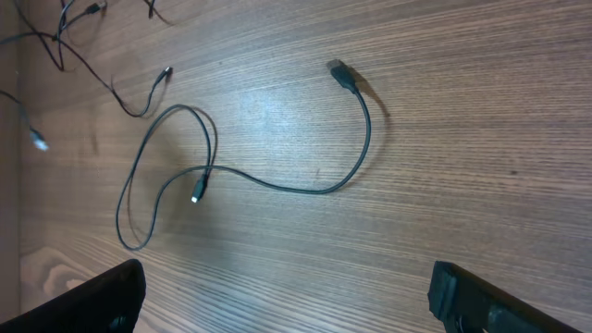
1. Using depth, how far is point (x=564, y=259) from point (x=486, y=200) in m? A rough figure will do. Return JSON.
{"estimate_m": 0.06}
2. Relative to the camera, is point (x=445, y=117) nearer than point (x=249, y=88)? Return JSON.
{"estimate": true}
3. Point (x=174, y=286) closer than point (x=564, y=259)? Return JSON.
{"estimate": false}
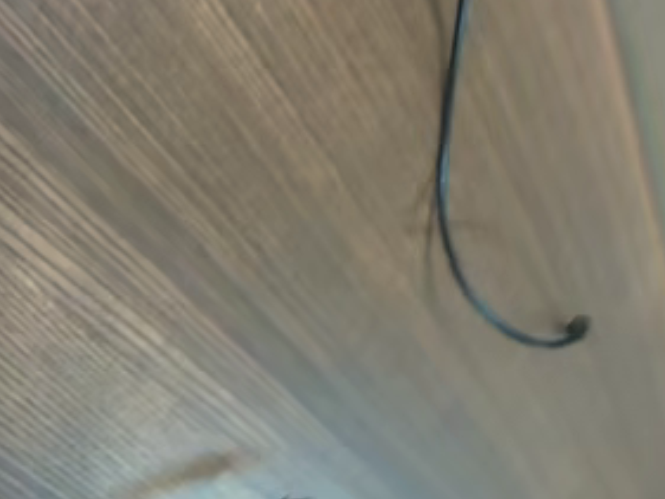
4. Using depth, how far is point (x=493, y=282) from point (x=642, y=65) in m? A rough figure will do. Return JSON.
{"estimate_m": 0.14}
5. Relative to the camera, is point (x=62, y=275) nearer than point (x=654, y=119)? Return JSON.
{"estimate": true}
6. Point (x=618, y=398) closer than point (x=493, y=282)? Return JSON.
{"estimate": false}
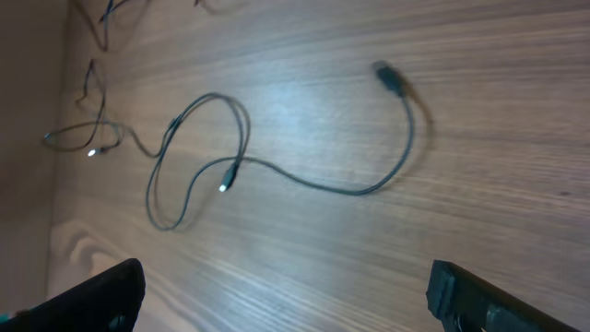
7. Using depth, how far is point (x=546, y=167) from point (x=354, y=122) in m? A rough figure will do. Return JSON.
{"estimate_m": 0.16}
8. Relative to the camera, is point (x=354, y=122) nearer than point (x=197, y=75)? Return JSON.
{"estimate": true}
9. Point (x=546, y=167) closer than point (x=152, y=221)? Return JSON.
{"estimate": true}
